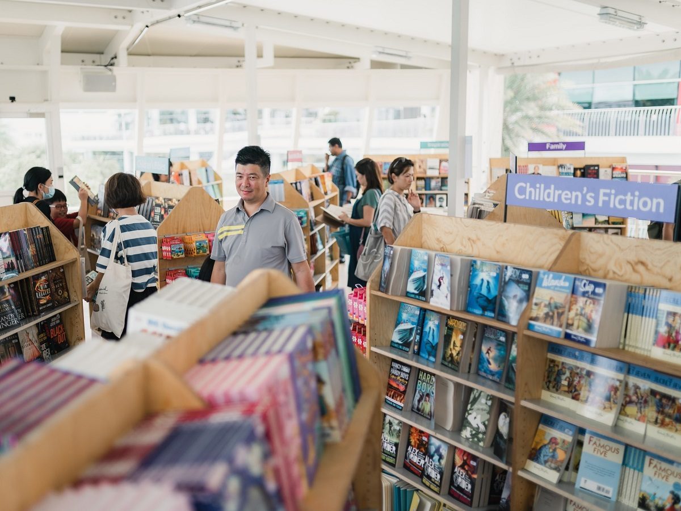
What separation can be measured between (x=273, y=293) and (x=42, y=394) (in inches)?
30.8

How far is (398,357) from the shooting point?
3.38 m

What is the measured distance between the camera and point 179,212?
5105 millimetres

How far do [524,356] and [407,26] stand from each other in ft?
32.4

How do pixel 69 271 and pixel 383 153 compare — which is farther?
pixel 383 153

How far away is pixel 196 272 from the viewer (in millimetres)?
5047

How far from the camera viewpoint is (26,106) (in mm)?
10805

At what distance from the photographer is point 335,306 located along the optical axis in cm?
169

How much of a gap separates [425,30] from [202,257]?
27.2 feet

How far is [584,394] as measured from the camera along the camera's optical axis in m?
2.74

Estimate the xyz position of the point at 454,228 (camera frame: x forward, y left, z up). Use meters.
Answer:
(3.56, -0.65, 0.15)

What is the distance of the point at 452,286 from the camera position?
314 cm

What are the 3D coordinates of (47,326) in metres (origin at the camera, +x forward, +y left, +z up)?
(4.57, 2.13, -0.52)

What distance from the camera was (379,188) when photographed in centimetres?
627

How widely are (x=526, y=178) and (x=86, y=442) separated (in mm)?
2747

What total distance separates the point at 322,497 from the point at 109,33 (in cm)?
1182

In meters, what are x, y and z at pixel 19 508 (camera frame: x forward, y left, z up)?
(0.97, 0.49, -0.39)

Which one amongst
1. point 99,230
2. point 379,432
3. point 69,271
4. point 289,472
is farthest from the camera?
point 99,230

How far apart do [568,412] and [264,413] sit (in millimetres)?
2025

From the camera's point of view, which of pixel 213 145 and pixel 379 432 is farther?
pixel 213 145

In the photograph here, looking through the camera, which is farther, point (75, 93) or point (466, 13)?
point (75, 93)

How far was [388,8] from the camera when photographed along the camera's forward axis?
32.2 ft

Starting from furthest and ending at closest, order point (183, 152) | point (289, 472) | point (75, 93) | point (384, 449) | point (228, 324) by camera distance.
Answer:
point (75, 93), point (183, 152), point (384, 449), point (228, 324), point (289, 472)
